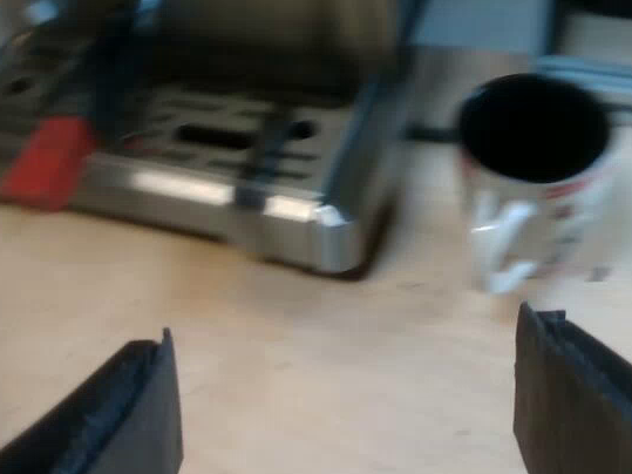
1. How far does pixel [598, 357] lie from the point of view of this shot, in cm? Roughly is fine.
9 cm
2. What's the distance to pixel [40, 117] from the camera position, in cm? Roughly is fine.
51 cm
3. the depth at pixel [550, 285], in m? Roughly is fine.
0.42 m
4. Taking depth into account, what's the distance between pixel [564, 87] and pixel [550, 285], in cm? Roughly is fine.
12 cm
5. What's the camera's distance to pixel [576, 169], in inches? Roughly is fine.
16 in
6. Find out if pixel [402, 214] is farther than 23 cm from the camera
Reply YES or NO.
YES
